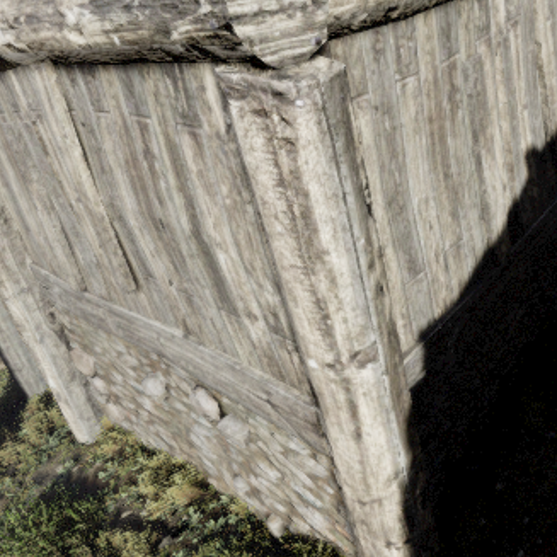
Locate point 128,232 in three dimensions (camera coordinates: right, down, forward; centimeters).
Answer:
(-103, -35, 408)

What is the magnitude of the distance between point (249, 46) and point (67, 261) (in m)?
3.59

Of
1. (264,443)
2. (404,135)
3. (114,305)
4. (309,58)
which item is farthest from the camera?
(114,305)

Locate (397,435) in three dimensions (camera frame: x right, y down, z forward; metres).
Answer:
(0.69, 0.88, 3.11)

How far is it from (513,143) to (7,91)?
13.0 ft

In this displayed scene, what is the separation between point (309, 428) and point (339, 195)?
66.9 inches

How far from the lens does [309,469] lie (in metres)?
4.00

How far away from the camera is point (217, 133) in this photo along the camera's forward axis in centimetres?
275

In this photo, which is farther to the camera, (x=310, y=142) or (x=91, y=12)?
(x=91, y=12)

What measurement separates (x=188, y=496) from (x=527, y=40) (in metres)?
5.29

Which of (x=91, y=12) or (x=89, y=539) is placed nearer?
(x=91, y=12)

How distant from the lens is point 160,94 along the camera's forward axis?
2.96 meters

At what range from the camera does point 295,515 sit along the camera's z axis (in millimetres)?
4564

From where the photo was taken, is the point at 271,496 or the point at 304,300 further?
the point at 271,496

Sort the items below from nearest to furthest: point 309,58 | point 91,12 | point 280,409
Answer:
point 309,58 → point 91,12 → point 280,409

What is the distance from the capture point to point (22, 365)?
8959 millimetres

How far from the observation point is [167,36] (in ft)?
8.24

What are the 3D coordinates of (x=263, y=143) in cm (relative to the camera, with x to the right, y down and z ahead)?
(-6, -59, 237)

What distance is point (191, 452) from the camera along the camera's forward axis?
5849 mm

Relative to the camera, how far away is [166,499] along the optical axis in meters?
5.84

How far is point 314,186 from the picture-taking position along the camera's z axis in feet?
8.03

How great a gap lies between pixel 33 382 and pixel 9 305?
287 cm

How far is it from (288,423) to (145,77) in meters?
2.30
